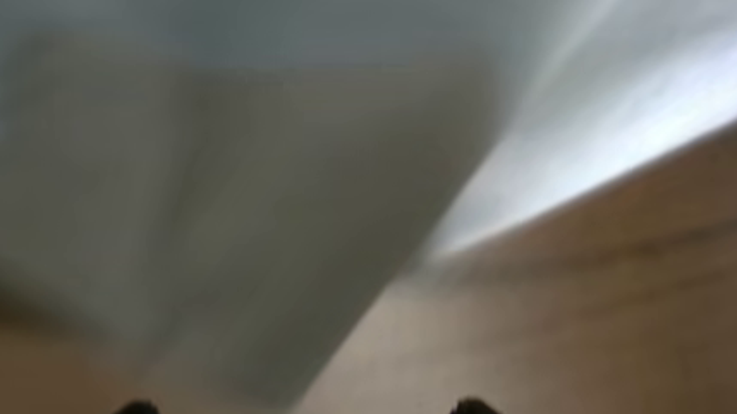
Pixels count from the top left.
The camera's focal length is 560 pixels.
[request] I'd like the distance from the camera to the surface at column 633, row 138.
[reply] I'd estimate 10.7 cm.
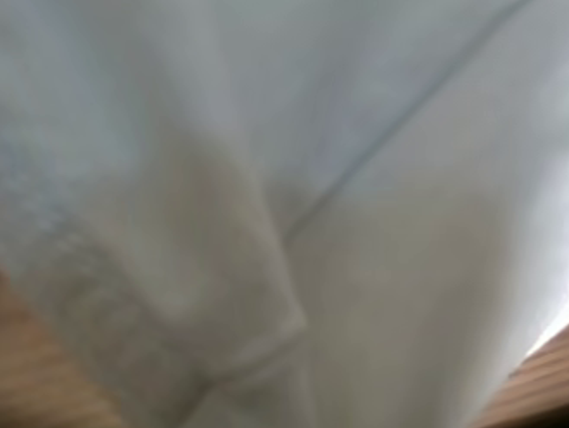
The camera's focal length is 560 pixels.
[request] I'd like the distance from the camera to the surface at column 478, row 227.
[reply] I'd estimate 16.0 cm.
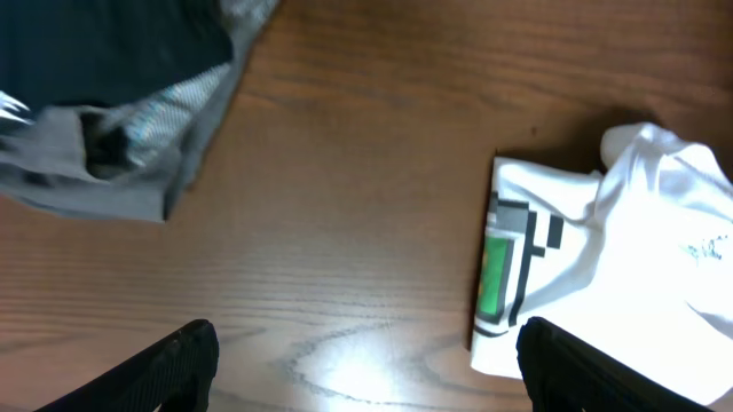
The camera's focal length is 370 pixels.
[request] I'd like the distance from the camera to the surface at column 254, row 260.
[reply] I'd estimate 30.5 cm.
